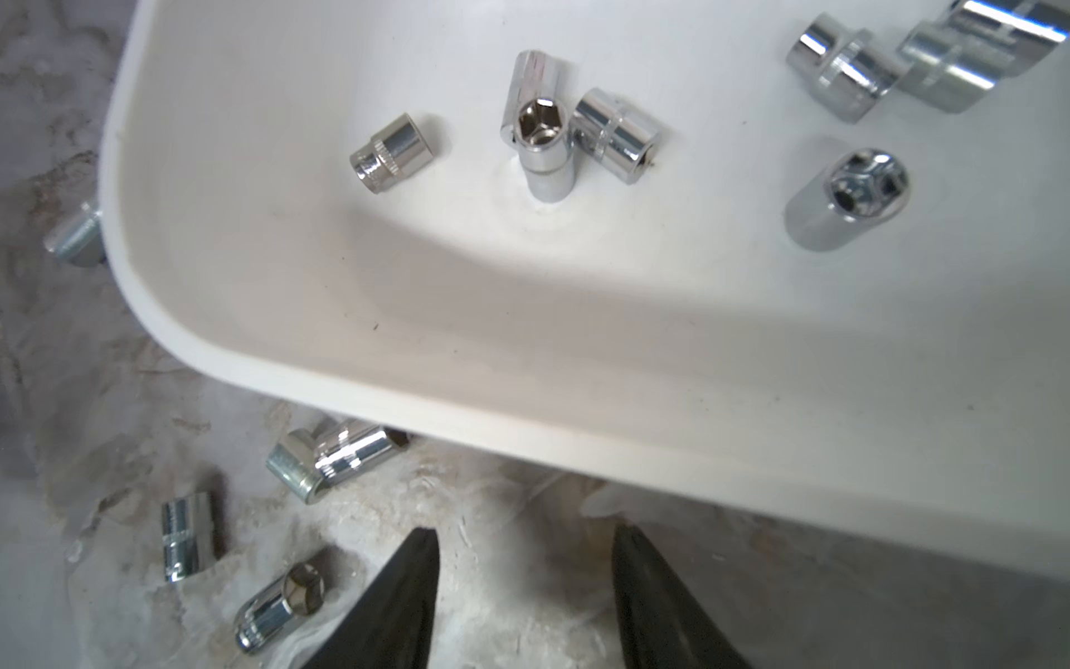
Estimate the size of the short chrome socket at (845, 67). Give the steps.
True span ≈ 2.9 cm
Opposite edges: (805, 30), (879, 99)
Span in pixels = √((879 − 805)² + (99 − 30)²) = 101 px
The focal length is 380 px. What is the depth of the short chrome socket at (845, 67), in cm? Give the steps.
Distance from the camera = focal length × true span / span in pixels = 380 × 2.9 / 101 = 10.9 cm
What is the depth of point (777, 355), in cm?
11.1
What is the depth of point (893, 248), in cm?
11.0
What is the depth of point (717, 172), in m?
0.122
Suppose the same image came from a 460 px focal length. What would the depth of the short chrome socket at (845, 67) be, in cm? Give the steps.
Distance from the camera = focal length × true span / span in pixels = 460 × 2.9 / 101 = 13.2 cm
